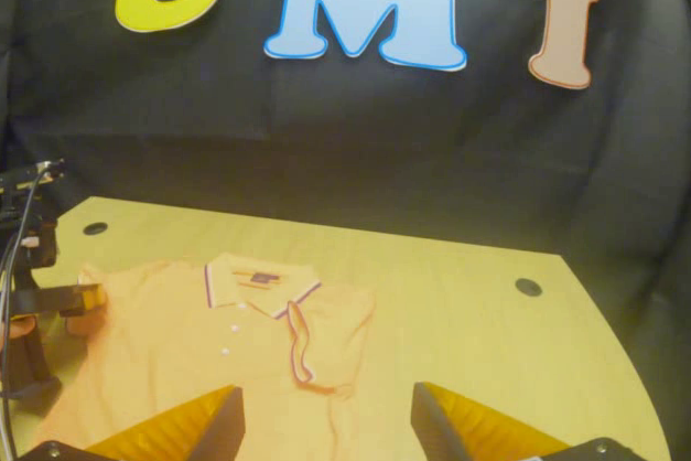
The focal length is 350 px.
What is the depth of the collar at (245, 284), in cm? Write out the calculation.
Real size: about 15.5 cm
Opposite edges: (205, 278), (308, 295)
Size in the image = sqrt((308 - 205)^2 + (295 - 278)^2) = 104 px
Depth = focal length * real size / size in the image = 350 * 15.5 / 104 = 52.2 cm
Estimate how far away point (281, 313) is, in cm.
45.5
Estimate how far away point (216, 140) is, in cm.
66.0
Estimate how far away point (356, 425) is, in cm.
31.5
